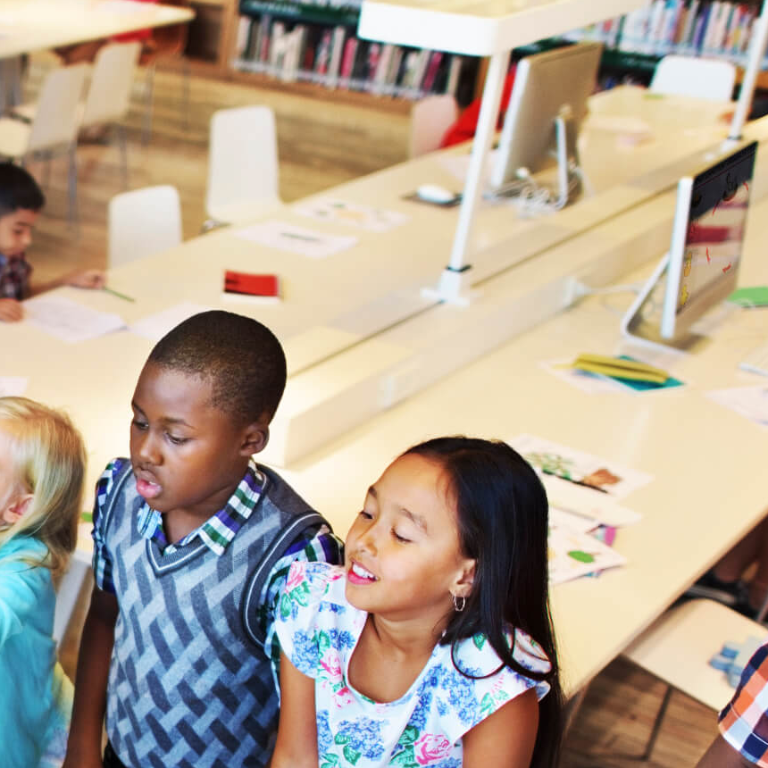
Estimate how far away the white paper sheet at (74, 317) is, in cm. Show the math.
Edges: (25, 300), (110, 332)
Real span ≈ 23.8 cm
Span in pixels = √((110 − 25)² + (332 − 300)²) = 91 px
Focal length ≈ 1370 px
Distance from the camera = focal length × real span ÷ span in pixels = 1370 × 23.8 ÷ 91 = 358.3 cm
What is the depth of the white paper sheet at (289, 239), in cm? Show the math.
Edges: (240, 228), (343, 251)
Real span ≈ 33.0 cm
Span in pixels = √((343 − 240)² + (251 − 228)²) = 106 px
Distance from the camera = focal length × real span ÷ span in pixels = 1370 × 33.0 ÷ 106 = 426.5 cm
